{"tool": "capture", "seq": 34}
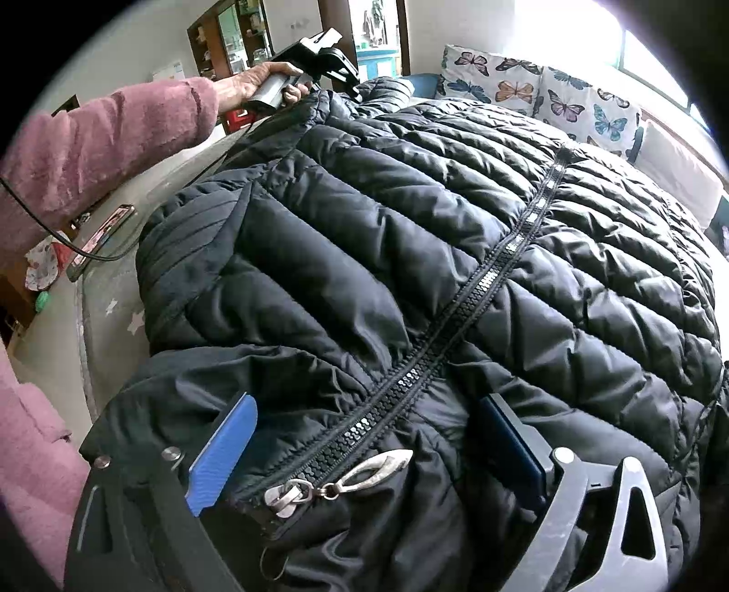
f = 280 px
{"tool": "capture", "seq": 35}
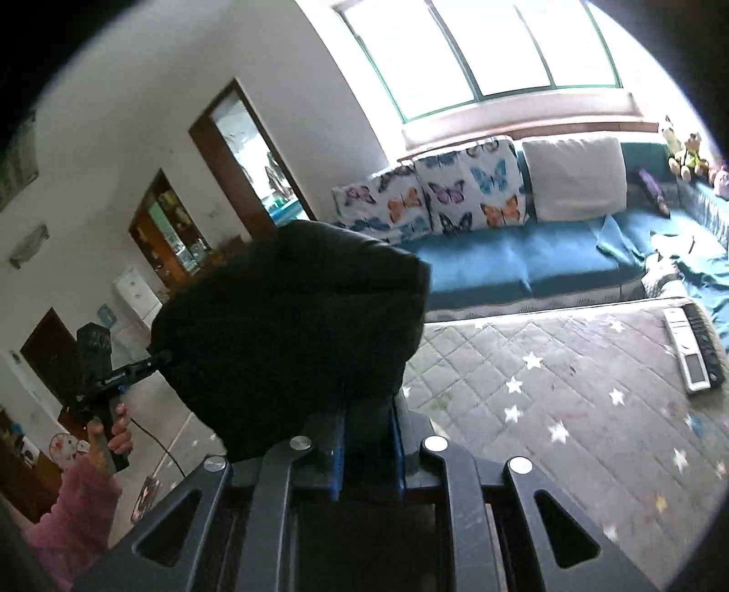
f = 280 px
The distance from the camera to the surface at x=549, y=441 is 24.3 centimeters.
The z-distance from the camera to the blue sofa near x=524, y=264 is 105.4 centimeters.
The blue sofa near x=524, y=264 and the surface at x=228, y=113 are 280.7 centimeters apart.
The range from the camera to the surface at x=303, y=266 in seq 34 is 14.7 centimeters.
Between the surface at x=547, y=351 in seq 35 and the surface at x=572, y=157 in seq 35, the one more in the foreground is the surface at x=547, y=351 in seq 35.
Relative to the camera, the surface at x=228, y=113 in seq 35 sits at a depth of 195.9 centimeters.
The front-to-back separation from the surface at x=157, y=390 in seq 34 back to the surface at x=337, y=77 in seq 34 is 23.5 centimeters.
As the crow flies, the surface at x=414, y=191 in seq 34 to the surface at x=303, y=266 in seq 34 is 9.2 centimeters.
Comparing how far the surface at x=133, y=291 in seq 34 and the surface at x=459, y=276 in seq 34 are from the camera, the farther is the surface at x=133, y=291 in seq 34.
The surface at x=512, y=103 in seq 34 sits 115.1 centimeters from the camera.
